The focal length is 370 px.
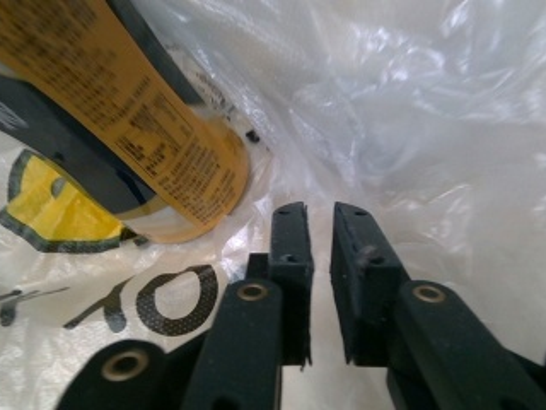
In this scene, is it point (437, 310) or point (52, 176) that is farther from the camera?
point (52, 176)

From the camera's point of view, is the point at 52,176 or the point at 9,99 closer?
the point at 9,99

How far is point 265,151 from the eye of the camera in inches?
5.98

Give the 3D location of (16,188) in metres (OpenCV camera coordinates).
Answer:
(-0.123, -0.008, 0.179)

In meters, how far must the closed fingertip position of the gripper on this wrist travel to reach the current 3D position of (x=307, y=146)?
0.037

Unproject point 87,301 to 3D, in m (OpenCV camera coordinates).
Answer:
(-0.070, 0.037, 0.142)

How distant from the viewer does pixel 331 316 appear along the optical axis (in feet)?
0.324

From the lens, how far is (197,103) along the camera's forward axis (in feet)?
0.389

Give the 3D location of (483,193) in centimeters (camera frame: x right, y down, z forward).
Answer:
(6.2, -0.3, 10.7)

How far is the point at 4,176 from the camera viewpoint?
0.631ft

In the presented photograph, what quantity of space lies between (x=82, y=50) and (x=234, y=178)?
0.226 ft

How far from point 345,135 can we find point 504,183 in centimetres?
5.3

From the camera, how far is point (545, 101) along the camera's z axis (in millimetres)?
118

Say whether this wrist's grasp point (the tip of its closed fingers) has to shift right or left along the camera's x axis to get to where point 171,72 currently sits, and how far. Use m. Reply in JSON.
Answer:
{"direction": "left", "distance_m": 0.040}

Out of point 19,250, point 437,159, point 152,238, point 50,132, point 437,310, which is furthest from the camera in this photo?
point 19,250

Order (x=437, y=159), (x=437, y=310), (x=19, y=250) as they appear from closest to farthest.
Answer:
(x=437, y=310) < (x=437, y=159) < (x=19, y=250)

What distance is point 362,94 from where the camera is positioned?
0.144 m

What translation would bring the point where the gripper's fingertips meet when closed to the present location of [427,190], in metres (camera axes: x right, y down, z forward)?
(0.037, -0.011, 0.003)

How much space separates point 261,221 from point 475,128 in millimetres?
78

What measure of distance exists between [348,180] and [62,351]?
111 mm

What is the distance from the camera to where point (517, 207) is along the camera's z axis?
0.101m

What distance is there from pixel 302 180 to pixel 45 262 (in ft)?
0.390

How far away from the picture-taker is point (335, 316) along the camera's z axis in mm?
98

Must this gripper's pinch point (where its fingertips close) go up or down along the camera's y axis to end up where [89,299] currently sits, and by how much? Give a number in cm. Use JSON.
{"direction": "down", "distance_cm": 3.0}

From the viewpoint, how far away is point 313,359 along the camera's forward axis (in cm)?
9.5

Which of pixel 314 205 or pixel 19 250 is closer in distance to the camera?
pixel 314 205
